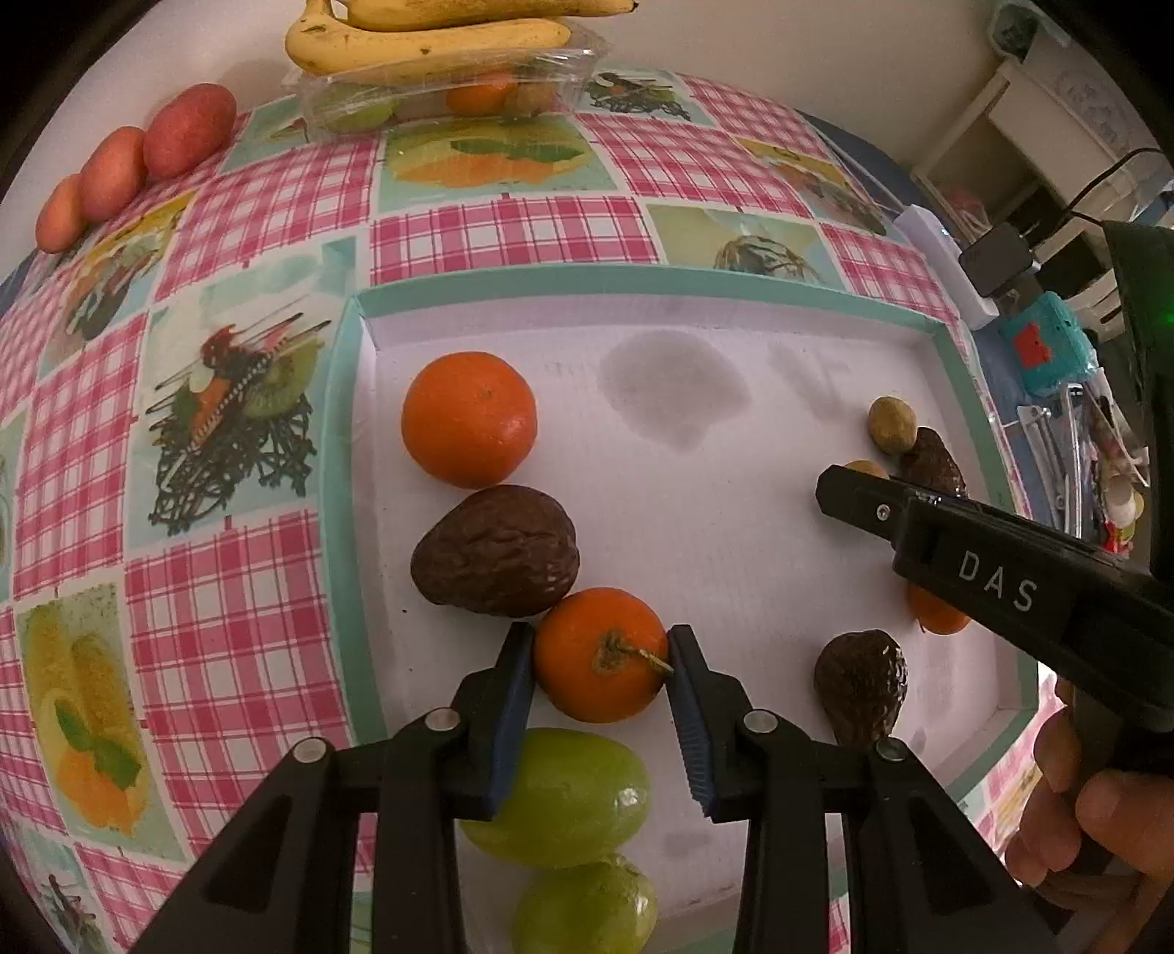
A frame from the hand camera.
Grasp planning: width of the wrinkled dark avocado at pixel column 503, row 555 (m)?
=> 0.04 metres
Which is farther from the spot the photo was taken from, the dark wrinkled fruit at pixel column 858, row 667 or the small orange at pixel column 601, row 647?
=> the dark wrinkled fruit
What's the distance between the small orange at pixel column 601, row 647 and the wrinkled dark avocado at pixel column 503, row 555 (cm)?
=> 3 centimetres
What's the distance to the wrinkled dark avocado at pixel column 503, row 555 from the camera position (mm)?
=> 107 millimetres
